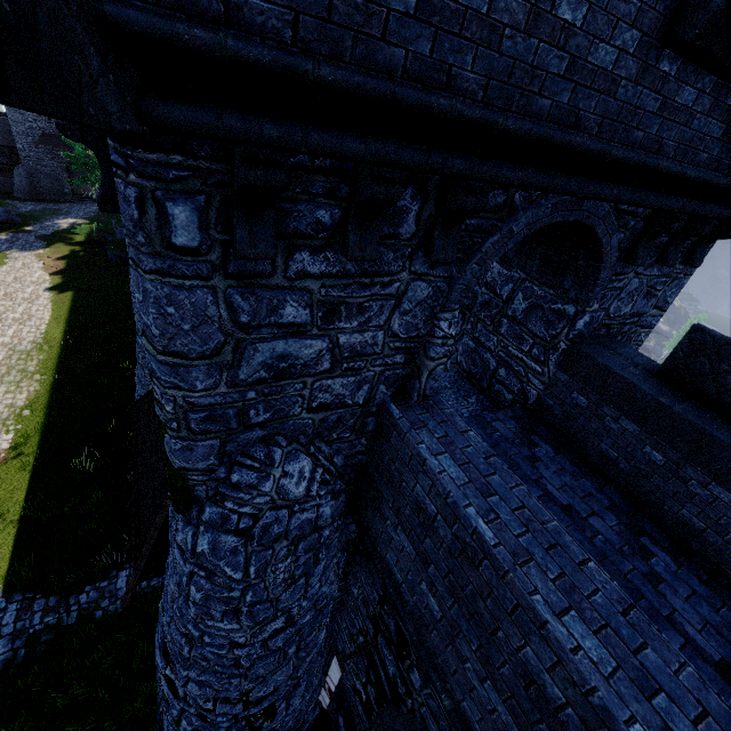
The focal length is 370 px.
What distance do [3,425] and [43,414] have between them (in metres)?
1.36

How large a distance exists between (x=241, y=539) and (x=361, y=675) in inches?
260

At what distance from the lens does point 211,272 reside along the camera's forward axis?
10.3 feet

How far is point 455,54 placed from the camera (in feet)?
8.30

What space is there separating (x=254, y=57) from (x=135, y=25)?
22.1 inches

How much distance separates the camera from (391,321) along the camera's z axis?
439cm

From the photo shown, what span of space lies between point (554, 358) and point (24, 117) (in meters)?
53.7

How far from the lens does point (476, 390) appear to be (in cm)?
853

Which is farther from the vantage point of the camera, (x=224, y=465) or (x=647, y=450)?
(x=647, y=450)

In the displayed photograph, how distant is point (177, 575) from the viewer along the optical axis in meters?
5.34

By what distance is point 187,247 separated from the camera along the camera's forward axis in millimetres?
2930

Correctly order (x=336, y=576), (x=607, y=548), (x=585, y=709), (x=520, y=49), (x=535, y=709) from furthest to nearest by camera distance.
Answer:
(x=336, y=576), (x=607, y=548), (x=535, y=709), (x=585, y=709), (x=520, y=49)

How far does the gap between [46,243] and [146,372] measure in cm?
2947

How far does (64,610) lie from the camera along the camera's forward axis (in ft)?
37.0

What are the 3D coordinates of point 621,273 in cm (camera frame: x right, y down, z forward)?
(429, -154, 611)

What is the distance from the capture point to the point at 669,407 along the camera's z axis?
207 inches

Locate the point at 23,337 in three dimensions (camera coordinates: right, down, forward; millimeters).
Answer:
(-19435, -1590, 20766)

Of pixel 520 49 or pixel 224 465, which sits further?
pixel 224 465

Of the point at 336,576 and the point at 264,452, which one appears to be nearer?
the point at 264,452

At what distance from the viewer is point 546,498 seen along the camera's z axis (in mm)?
5613

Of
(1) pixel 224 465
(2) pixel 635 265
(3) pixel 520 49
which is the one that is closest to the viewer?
(3) pixel 520 49

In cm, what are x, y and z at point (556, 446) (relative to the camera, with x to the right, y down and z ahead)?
(350, 147, 668)

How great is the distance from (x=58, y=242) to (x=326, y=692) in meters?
39.2
